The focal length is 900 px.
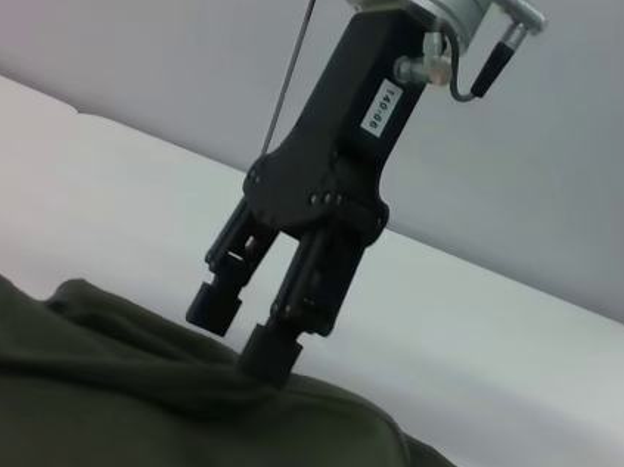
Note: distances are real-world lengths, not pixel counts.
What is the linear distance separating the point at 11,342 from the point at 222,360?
0.349ft

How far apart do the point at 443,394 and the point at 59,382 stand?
0.24 meters

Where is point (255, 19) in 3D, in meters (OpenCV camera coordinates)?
(-0.052, -0.200, 0.837)

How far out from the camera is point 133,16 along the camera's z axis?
2.838ft

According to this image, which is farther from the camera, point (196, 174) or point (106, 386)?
point (196, 174)

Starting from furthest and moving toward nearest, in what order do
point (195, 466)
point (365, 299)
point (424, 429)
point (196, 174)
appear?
point (196, 174), point (365, 299), point (424, 429), point (195, 466)

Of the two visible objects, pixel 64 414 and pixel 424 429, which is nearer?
pixel 64 414

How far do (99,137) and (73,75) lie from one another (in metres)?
0.11

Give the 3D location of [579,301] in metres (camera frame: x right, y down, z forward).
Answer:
(0.248, 0.063, 0.832)

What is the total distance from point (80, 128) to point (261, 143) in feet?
0.55

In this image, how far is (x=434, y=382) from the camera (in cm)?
57.5

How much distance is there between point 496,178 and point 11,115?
438 millimetres

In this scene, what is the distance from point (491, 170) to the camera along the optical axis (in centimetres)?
82.1

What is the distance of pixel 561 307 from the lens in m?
0.80

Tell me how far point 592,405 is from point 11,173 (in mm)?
451

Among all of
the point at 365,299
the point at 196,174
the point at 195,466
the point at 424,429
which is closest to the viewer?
the point at 195,466

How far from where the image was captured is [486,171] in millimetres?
823

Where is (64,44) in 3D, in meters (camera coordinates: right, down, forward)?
(-0.242, -0.185, 0.889)

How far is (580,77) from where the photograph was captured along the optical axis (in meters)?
0.78

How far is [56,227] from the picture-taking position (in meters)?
0.61

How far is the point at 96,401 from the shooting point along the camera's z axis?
1.427 ft

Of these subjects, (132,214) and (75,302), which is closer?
(75,302)

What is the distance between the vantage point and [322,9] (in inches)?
32.34
